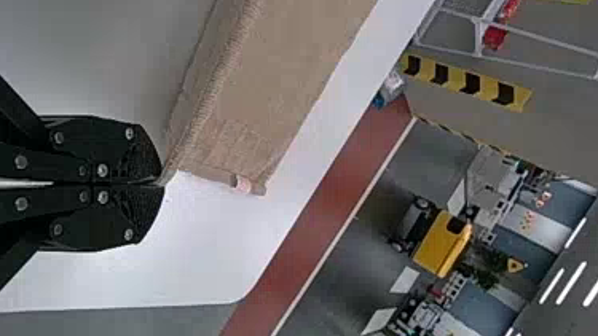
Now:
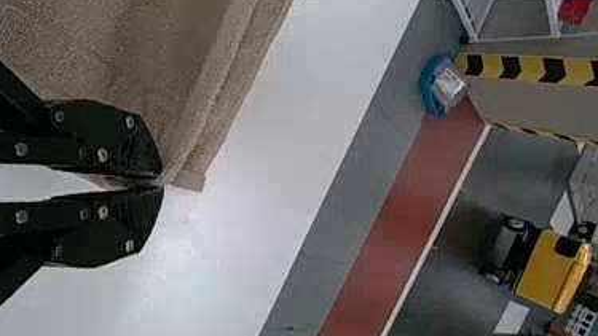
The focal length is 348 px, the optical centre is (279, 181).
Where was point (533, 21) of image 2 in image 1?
[463, 39]
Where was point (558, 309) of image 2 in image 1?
[441, 274]
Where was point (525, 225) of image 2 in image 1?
[429, 205]
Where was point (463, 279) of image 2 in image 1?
[373, 246]
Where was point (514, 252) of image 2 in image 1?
[417, 226]
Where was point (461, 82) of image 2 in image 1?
[400, 79]
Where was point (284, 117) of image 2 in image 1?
[309, 139]
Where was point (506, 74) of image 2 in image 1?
[436, 79]
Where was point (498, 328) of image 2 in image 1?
[394, 288]
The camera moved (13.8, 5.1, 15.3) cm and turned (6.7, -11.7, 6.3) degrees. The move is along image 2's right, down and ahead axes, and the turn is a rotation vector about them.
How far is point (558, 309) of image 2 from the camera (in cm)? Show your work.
In image 1: (441, 274)
Lens distortion: small
Without the rotation = (441, 274) rotated by (-6.7, 11.7, -6.3) degrees = (561, 309)
Parallax in x = 561 − 558 = 3 px, too small to triangulate
Depth ≈ 338.3 cm
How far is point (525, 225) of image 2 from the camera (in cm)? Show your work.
In image 1: (429, 205)
Lens distortion: small
Without the rotation = (429, 205) rotated by (-6.7, 11.7, -6.3) degrees = (530, 229)
Parallax in x = 530 − 525 = 5 px, too small to triangulate
Depth ≈ 373.2 cm
